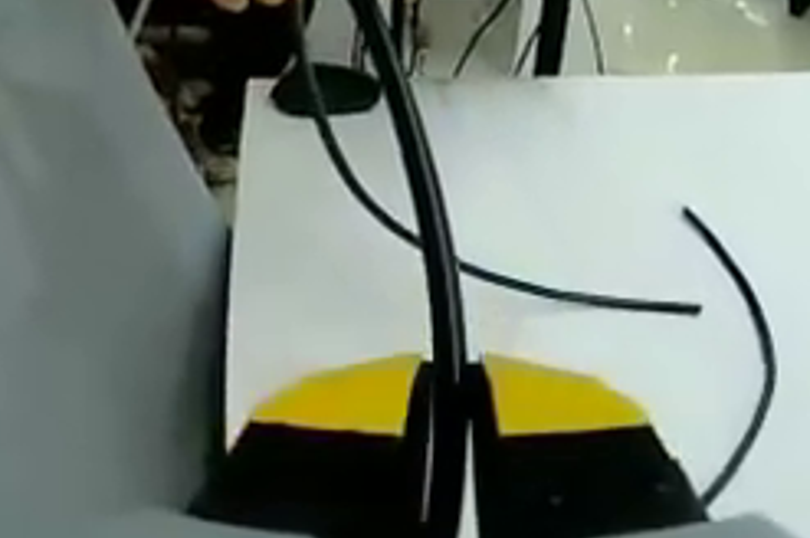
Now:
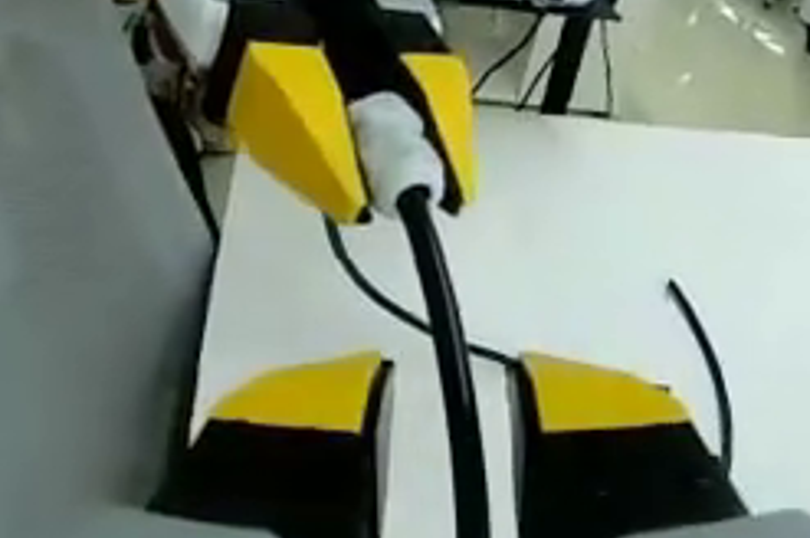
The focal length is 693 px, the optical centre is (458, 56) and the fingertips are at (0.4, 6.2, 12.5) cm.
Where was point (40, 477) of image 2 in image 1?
[68, 462]
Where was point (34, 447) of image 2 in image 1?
[59, 431]
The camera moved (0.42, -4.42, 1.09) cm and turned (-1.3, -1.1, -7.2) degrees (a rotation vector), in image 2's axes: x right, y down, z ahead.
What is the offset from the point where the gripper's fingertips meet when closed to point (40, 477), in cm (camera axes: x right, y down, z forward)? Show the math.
Match in image 1: (68, 462)
Lens distortion: too large to triangulate
Estimated depth ≈ 22.5 cm
Right of the camera ≈ -18.7 cm
Down from the camera ≈ 18.9 cm
Offset = (right, down, depth) − fingertips = (-18.7, 18.9, 22.5) − (0.4, 6.2, 12.5) = (-19.1, 12.7, 10.0) cm
If I closed now, would that point be between the fingertips? no
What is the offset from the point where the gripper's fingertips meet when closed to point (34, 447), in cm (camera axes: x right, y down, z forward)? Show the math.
Match in image 1: (59, 431)
Lens distortion: too large to triangulate
Estimated depth ≈ 23.0 cm
Right of the camera ≈ -19.0 cm
Down from the camera ≈ 17.6 cm
Offset = (right, down, depth) − fingertips = (-19.0, 17.6, 23.0) − (0.4, 6.2, 12.5) = (-19.4, 11.4, 10.5) cm
If I closed now, would that point be between the fingertips? no
